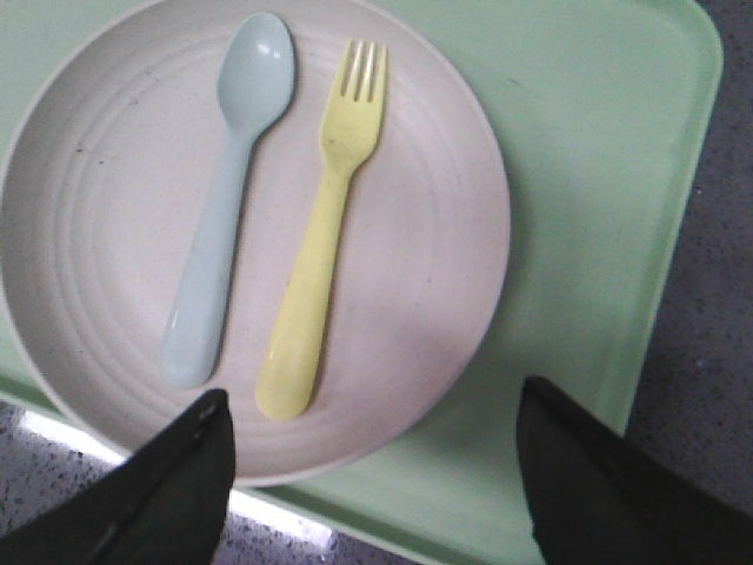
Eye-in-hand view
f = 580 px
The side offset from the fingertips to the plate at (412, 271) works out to 13 mm right.
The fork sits 137 mm from the gripper's fingertips.
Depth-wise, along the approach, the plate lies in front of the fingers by 136 mm.
